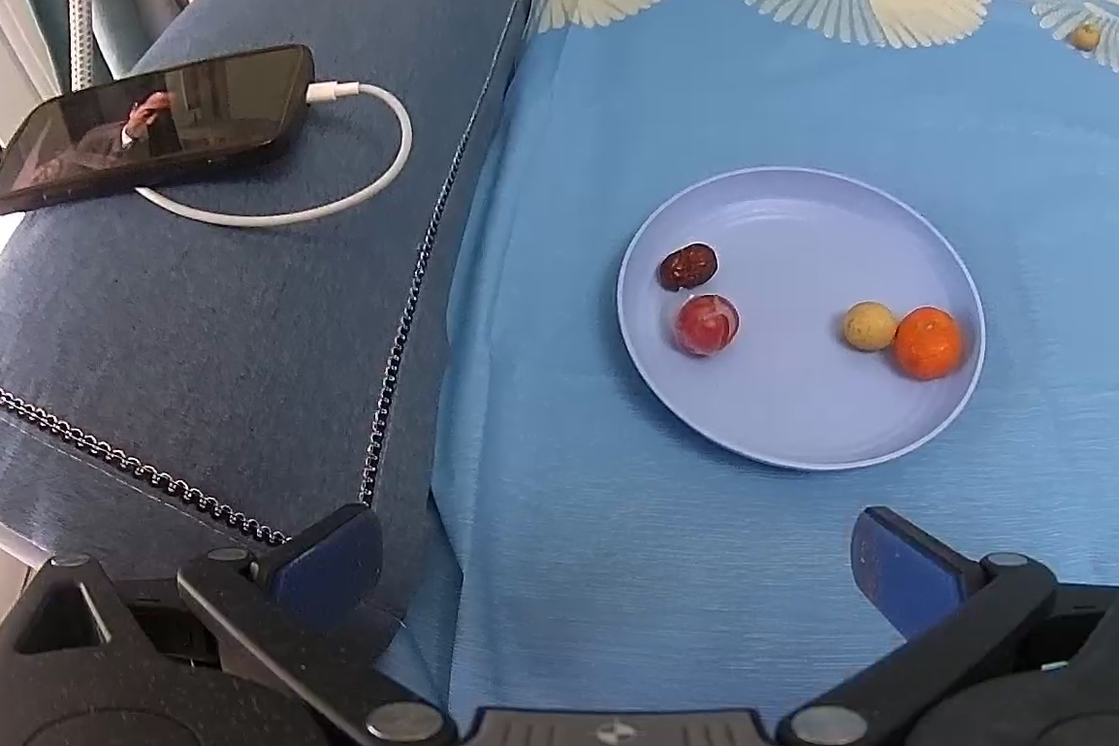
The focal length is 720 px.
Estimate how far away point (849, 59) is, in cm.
53.5
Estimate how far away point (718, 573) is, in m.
0.31
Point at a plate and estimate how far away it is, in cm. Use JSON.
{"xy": [806, 243], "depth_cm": 41.4}
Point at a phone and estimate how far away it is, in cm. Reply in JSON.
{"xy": [192, 120], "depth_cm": 25.7}
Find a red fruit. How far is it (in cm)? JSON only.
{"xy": [709, 322], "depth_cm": 36.2}
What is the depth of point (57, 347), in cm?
20.2
